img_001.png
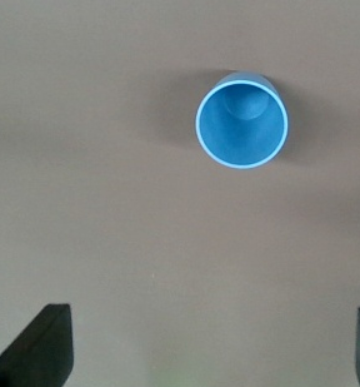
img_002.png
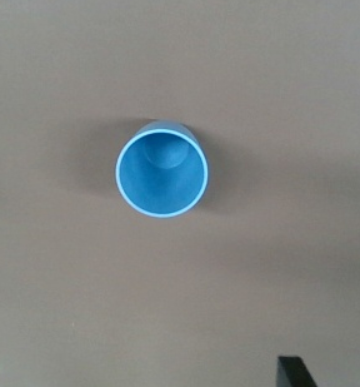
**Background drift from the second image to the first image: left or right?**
Right.

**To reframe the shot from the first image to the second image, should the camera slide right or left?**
Right.

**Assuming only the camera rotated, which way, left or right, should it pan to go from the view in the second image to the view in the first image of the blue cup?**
Left.

